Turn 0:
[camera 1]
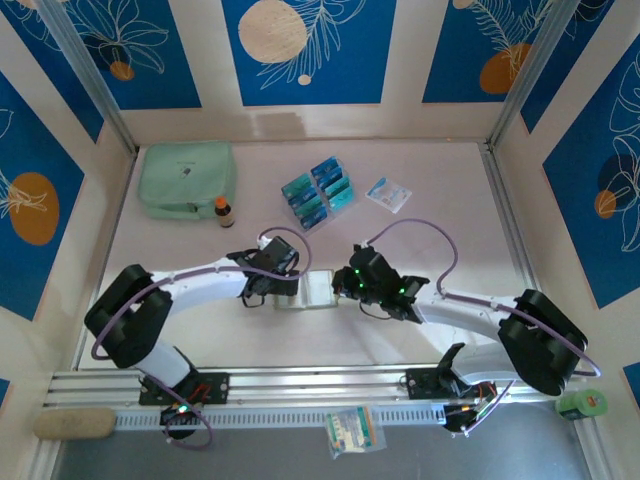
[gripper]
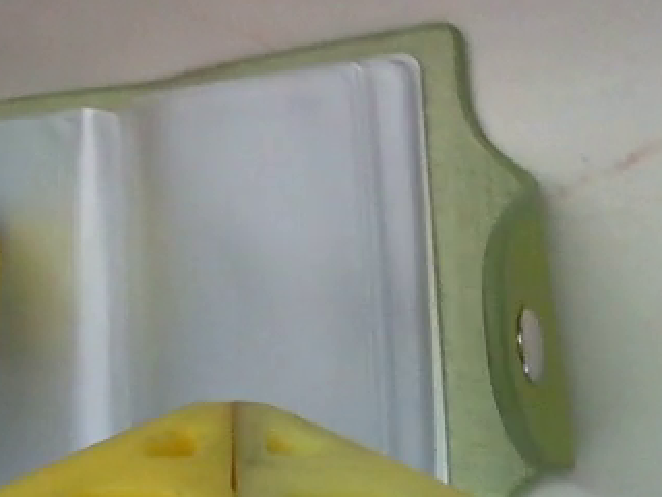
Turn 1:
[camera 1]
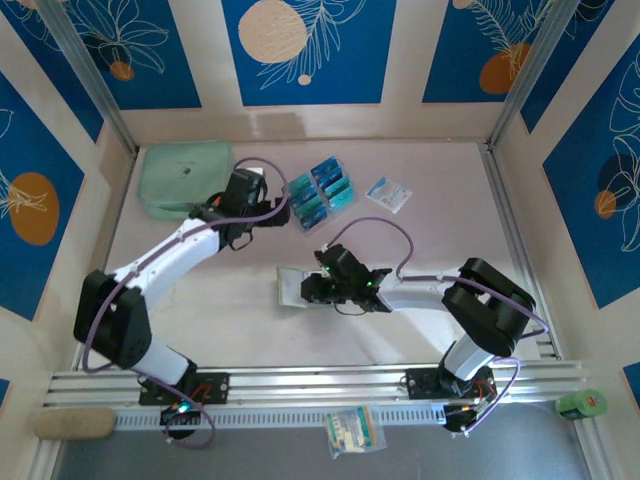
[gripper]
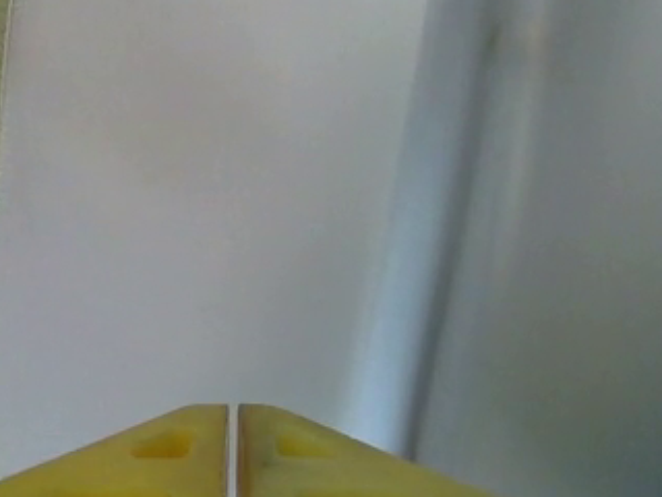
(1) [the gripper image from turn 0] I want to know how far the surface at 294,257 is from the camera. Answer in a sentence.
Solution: The surface at 294,257 appears at a camera distance of 16.5 cm.
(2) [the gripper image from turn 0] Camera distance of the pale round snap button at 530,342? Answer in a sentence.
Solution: The pale round snap button at 530,342 has a depth from the camera of 14.6 cm.
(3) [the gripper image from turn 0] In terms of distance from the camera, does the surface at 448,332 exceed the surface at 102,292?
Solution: No
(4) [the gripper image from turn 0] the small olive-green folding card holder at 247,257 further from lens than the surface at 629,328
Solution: Yes
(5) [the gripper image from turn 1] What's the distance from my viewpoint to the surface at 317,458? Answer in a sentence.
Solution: Measured from the camera, the surface at 317,458 is 8.1 cm away.
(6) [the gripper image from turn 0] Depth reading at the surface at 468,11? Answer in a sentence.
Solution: The surface at 468,11 is at a depth of 14.8 cm.
